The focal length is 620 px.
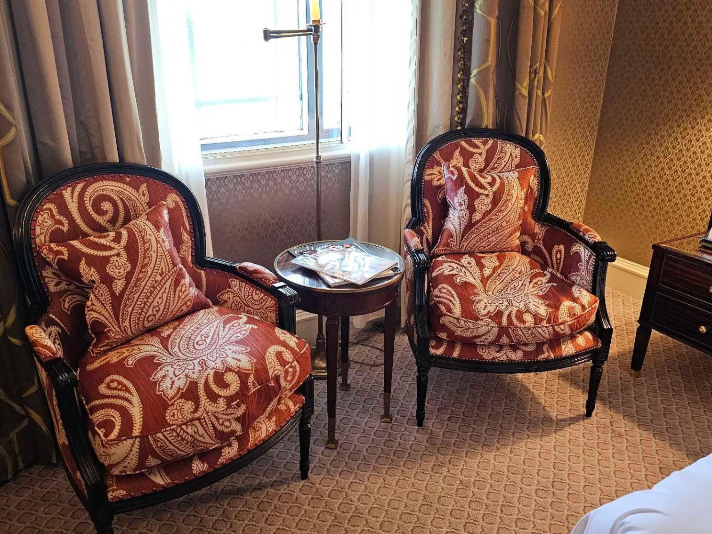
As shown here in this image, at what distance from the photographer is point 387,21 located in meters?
2.57

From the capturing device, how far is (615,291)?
3550 mm

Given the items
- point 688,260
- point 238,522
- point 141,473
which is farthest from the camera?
point 688,260

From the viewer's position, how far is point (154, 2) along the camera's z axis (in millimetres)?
2064

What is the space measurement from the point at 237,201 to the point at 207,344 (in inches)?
36.8

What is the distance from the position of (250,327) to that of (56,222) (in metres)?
0.65

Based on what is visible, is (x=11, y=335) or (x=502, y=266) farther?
(x=502, y=266)

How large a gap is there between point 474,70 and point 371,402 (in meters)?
1.45

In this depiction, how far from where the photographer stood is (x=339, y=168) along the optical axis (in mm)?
2792

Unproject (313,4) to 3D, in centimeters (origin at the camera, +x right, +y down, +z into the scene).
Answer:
(-15, -94, 222)

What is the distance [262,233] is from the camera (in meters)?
2.69

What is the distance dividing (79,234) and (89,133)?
36 centimetres

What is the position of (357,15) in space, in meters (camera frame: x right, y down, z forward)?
(0.00, -1.03, 2.55)

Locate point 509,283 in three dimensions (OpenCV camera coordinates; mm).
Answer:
(568, 62, 2334)

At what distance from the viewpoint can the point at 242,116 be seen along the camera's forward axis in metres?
2.58

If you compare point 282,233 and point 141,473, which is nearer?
point 141,473

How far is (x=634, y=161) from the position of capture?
10.8 feet

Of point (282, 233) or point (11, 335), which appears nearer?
point (11, 335)

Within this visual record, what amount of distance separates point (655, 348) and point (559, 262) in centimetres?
87

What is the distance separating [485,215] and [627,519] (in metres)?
1.45

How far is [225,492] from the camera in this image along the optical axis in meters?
2.03

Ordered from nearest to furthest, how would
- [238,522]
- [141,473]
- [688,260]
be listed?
[141,473]
[238,522]
[688,260]

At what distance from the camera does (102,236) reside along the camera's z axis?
5.93 ft
